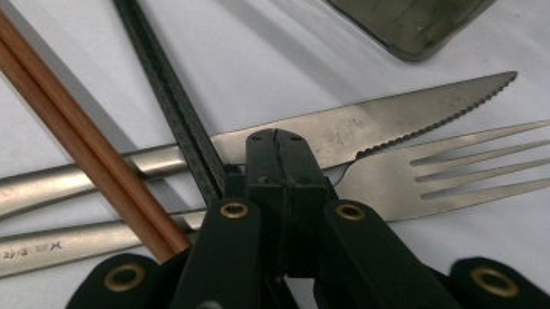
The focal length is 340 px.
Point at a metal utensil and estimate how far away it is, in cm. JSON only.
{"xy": [345, 130], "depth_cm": 11.9}
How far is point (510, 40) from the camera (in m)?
0.132
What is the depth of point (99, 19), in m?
0.135
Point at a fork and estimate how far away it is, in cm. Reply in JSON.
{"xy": [393, 179], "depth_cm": 11.3}
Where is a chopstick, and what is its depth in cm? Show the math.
Position in the image: (23, 68)
Edges: (34, 109), (62, 87)
Apparent size = sqrt((62 - 34)**2 + (109 - 87)**2) = 36 px
Physical size ~ 1.1 cm
Distance from the camera = focal length * physical size / apparent size = 340 * 1.1 / 36 = 10.4 cm
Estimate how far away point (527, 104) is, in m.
0.124
